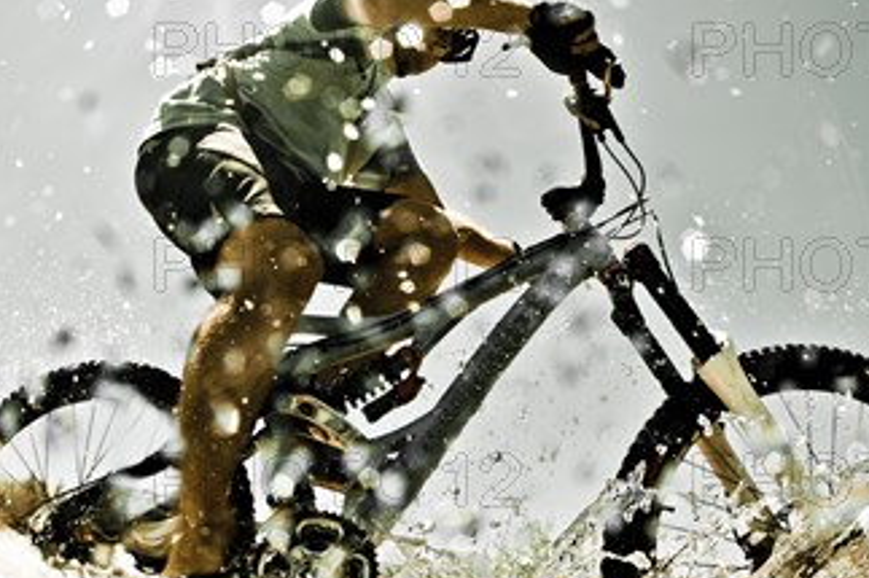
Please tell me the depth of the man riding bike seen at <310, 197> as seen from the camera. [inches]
71.3

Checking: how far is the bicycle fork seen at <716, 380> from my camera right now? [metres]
1.743

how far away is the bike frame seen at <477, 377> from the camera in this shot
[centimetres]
179.1

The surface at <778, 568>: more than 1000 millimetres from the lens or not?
yes

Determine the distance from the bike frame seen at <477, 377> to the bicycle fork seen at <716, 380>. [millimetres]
395

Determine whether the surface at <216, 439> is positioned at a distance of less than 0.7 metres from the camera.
no

